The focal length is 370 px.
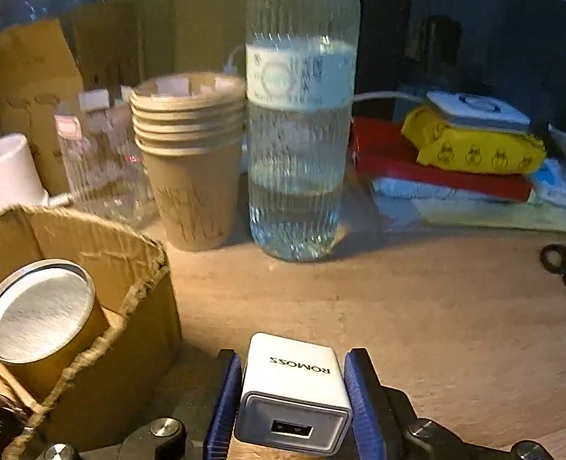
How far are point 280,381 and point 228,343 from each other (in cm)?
9.9

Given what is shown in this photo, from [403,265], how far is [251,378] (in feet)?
0.591

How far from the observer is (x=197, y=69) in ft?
1.170

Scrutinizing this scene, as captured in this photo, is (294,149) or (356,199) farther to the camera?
(356,199)

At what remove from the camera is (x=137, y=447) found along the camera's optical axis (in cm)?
6.5

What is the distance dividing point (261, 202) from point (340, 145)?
0.209ft

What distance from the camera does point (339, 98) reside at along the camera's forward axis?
190mm

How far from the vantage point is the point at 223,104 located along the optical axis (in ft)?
0.648

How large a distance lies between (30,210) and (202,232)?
117 millimetres

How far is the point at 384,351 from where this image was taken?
0.635ft

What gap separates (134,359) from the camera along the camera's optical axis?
5.37 inches

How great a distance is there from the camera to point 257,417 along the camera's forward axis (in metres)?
0.096

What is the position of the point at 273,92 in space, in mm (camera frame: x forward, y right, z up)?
(186, -5, 73)

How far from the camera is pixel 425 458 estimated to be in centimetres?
6.3

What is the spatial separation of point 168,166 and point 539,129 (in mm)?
499

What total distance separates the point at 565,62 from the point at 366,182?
0.455m

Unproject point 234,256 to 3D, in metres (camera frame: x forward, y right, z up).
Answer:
(0.255, -0.034, -0.019)

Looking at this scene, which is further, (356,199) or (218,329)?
(356,199)

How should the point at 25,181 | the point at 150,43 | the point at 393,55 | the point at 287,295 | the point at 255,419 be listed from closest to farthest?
the point at 255,419, the point at 287,295, the point at 25,181, the point at 150,43, the point at 393,55

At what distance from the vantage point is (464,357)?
187 millimetres

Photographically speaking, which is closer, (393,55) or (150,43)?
(150,43)

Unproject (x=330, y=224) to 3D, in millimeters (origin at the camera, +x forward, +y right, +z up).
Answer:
(247, 32, 4)

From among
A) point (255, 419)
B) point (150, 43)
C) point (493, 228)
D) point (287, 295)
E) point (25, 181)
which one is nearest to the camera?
point (255, 419)
